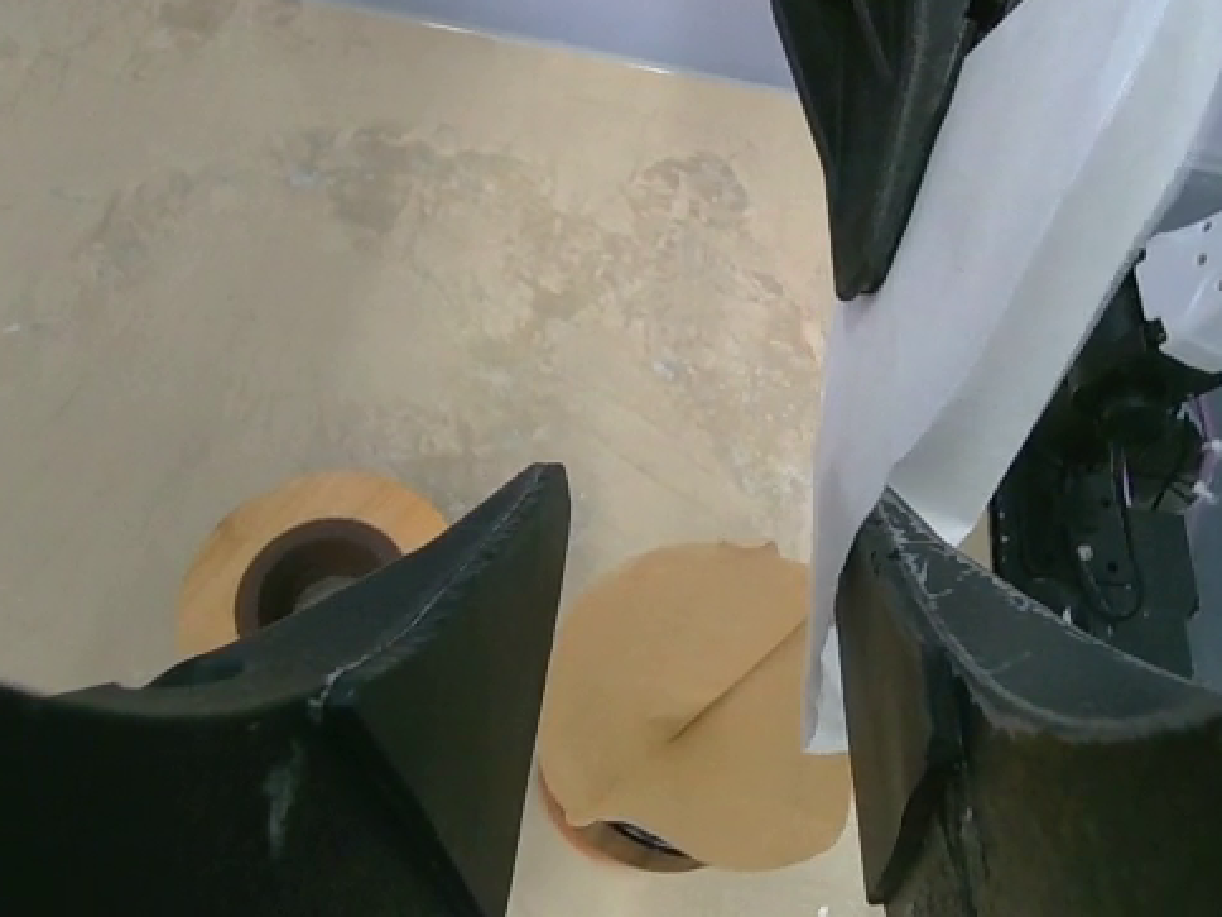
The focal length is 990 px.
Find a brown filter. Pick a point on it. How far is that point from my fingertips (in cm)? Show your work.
Where the fingertips would meet: at (698, 484), depth ≈ 14.8 cm
Brown filter: at (670, 733), depth ≈ 28.9 cm
Forward = object depth - fingertip depth = 28.9 - 14.8 = 14.1 cm
Right of the fingertips ≈ -1.6 cm
Down from the fingertips ≈ 9.7 cm
Distance = √(forward² + right² + down²) = √(14.1² + (-1.6)² + 9.7²) = 17.2 cm
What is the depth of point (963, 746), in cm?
6.7
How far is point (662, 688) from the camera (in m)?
0.295
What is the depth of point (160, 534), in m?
0.489
